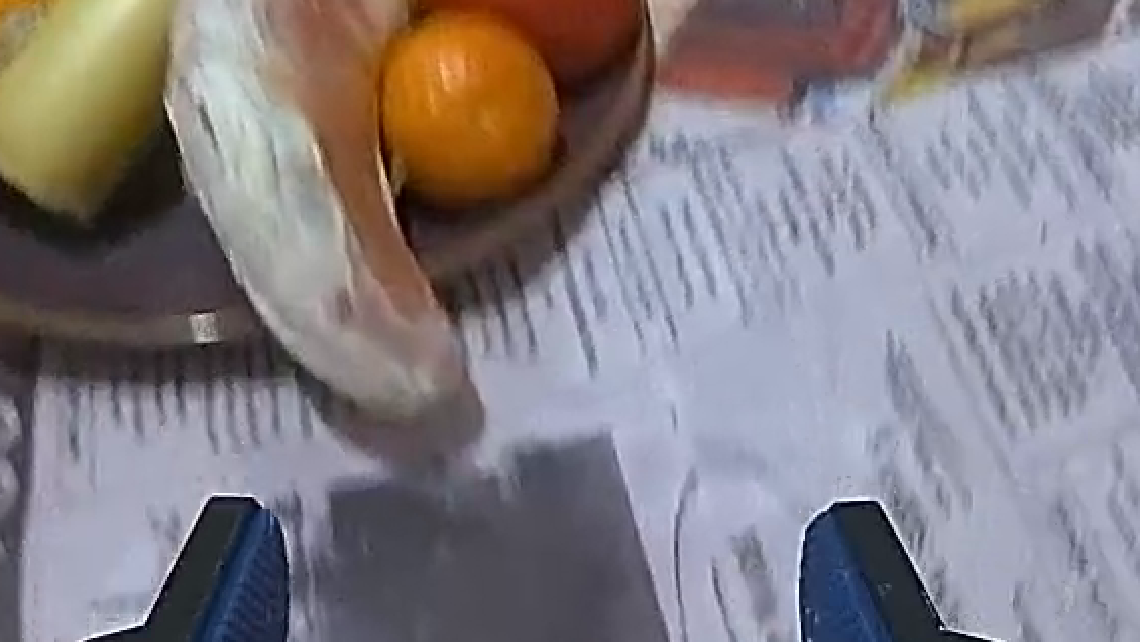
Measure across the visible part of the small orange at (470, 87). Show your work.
Actual size ~ 3.8 cm
Edges: (470, 13), (470, 204)
Size in pixels = 204 - 13 = 191 px
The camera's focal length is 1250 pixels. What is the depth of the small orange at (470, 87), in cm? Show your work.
Depth = focal length * actual size / size in pixels = 1250 * 3.8 / 191 = 24.9 cm
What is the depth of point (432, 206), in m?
0.250
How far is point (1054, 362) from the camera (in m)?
0.228
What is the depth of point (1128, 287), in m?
0.236
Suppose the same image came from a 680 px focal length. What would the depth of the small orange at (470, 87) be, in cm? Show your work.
Depth = focal length * actual size / size in pixels = 680 * 3.8 / 191 = 13.5 cm
